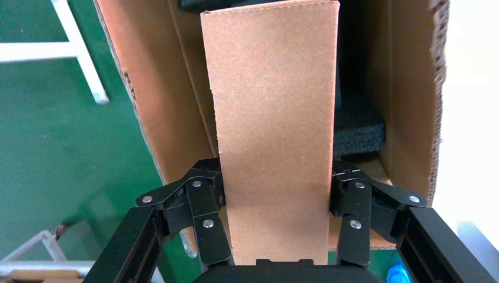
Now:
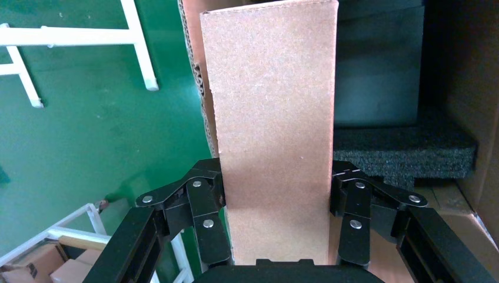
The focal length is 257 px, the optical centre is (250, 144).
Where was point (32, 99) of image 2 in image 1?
out of view
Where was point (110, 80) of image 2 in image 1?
[55, 96]
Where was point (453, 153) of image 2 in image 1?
[366, 130]
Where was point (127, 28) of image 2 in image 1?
[67, 40]
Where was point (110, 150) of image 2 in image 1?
[63, 170]
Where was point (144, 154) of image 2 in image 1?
[101, 170]
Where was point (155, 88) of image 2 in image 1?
[106, 101]
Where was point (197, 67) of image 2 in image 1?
[124, 72]
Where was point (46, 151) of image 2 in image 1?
out of view
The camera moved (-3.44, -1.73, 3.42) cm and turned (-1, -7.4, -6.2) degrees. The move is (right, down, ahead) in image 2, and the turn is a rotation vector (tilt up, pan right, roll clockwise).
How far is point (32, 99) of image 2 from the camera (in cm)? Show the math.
Match in image 1: out of view, so can't triangulate
Depth by eye ≈ 179.0 cm
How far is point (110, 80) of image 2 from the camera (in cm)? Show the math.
Match in image 1: (55, 96)
Lens distortion: small
Corrected for the turn = (55, 96) rotated by (1, 7.4, 6.2) degrees = (108, 78)
Parallax in x = 108 - 110 = -2 px, too small to triangulate
Depth by eye ≈ 148.3 cm
